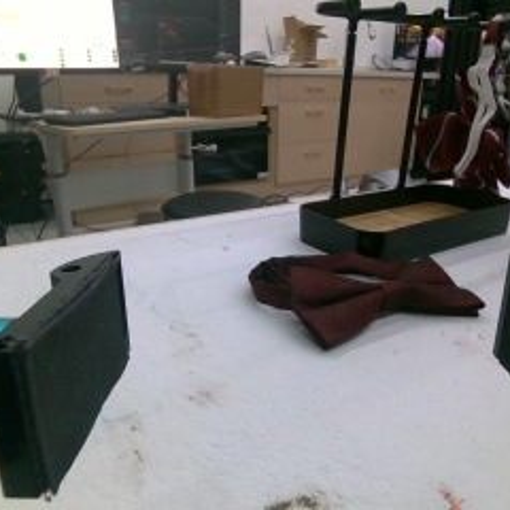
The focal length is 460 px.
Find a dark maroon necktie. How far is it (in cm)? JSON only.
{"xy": [307, 285], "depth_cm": 27.4}
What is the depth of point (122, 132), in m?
1.389
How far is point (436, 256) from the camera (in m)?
0.381
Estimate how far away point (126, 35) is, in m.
1.726
